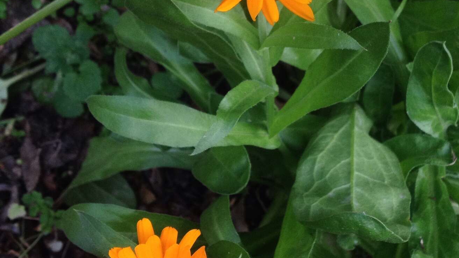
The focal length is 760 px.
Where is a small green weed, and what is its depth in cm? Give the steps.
Pixel: (41, 210)
Opposite edges: (28, 193), (54, 227)
Size in the image = sqrt((54 - 28)^2 + (227 - 193)^2) = 43 px
Actual size ≈ 2.1 cm
Depth = focal length * actual size / size in the image = 760 * 2.1 / 43 = 37.1 cm
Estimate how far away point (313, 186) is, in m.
0.277
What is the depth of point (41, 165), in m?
0.372
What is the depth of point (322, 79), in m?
0.276
